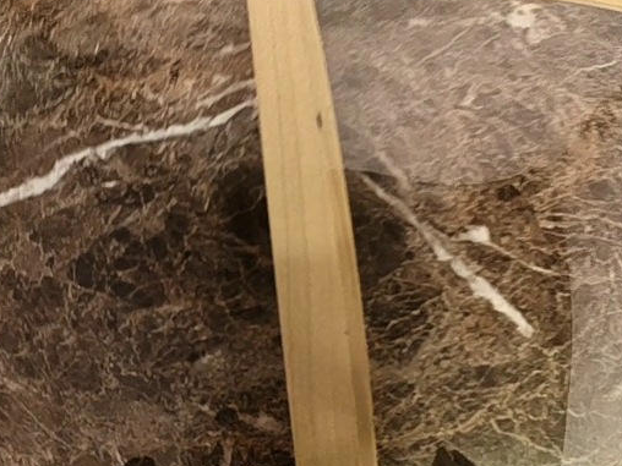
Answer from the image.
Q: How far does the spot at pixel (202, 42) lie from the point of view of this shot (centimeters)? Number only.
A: 15.9
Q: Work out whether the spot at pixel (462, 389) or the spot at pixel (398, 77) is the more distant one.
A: spot at pixel (398, 77)
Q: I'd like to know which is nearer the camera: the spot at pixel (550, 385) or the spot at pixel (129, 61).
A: spot at pixel (550, 385)
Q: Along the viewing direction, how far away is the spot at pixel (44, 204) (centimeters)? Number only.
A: 14.6
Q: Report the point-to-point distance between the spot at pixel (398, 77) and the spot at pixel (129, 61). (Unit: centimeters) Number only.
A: 11.2
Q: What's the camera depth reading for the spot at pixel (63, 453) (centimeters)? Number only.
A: 12.6
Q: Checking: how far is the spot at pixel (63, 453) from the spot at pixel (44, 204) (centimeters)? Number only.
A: 9.9
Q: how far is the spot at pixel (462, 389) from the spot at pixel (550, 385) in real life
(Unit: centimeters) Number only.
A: 3.7
